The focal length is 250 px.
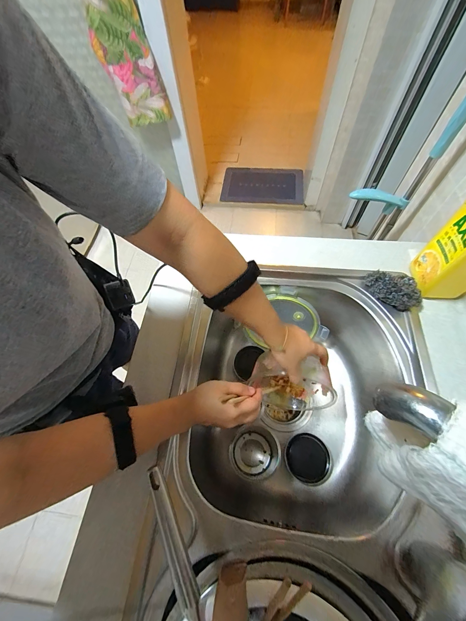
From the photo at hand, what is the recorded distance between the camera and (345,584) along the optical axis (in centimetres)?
30.5

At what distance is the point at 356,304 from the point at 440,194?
1.061 feet

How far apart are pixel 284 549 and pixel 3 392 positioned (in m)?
0.374

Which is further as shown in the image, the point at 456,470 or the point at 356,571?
the point at 356,571

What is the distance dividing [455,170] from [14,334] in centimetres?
77.3

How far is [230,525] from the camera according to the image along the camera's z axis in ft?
1.099

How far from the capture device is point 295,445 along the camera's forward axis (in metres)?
0.527

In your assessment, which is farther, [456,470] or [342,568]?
[342,568]

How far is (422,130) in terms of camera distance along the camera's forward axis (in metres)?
1.382

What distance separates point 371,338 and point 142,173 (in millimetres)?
490

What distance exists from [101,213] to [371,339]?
0.505 meters

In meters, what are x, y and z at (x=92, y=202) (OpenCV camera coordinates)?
(-0.116, -0.089, 0.206)

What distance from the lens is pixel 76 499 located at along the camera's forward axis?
3.466ft

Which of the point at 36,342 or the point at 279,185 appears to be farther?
the point at 279,185

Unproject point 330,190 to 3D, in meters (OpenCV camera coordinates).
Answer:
(0.594, -0.727, 1.516)

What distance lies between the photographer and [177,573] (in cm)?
25.2

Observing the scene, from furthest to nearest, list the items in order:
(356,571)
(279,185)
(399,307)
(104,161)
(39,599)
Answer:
(279,185) > (39,599) > (399,307) > (356,571) > (104,161)

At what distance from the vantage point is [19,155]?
0.177m

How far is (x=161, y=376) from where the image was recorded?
0.421 metres

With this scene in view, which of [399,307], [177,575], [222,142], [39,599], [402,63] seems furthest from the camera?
[222,142]

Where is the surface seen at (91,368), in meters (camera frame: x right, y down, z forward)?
(-0.229, 0.094, 0.404)

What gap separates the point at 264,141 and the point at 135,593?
2.531 meters

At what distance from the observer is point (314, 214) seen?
163.5 centimetres
